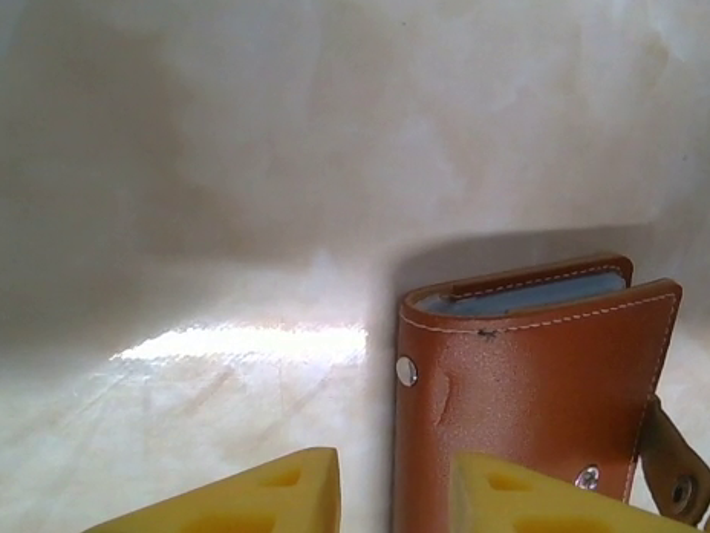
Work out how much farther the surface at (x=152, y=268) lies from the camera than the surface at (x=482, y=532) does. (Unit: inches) 1.9 inches.
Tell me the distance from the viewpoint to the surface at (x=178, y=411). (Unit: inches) 4.9 inches.
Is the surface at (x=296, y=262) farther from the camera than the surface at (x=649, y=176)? No.
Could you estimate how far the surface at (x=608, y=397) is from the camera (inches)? 5.9 inches.
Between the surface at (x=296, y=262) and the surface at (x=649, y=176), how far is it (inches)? 4.0 inches.
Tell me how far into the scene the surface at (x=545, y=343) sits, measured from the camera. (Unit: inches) 5.3 inches.
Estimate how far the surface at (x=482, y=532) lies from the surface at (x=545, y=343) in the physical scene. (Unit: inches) 3.0 inches.
